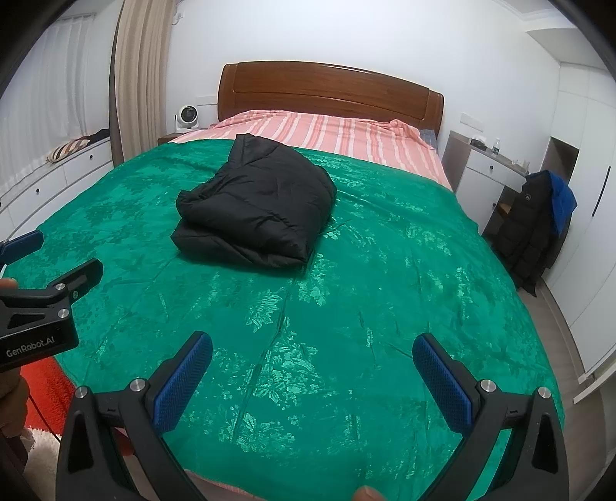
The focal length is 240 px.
Let me know the depth of the spot at pixel (472, 199).
152.4 cm
Not the pixel distance, the real one: how far is the spot at pixel (339, 118) from the spot at pixel (275, 165)?
137.0 cm
Give the depth of the spot at pixel (262, 194) relative to the camera.
38.4 cm
What depth would a depth sensor at the camera report for the spot at pixel (275, 165)?
43.7 cm
So how far is the spot at pixel (389, 264) from the spot at pixel (374, 157)?
106.6 cm
